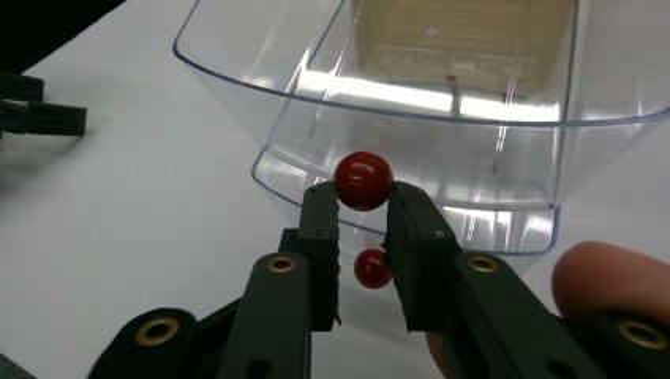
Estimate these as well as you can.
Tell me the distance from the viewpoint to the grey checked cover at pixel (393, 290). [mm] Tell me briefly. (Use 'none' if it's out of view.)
none
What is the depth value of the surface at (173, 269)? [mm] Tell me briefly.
That's 201 mm.
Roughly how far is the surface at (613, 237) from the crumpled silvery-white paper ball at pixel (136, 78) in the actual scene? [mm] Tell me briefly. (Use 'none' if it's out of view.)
none
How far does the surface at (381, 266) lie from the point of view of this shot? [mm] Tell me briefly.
127 mm from the camera.
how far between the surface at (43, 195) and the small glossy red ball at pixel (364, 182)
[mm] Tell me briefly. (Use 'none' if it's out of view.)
Roughly 274 mm.
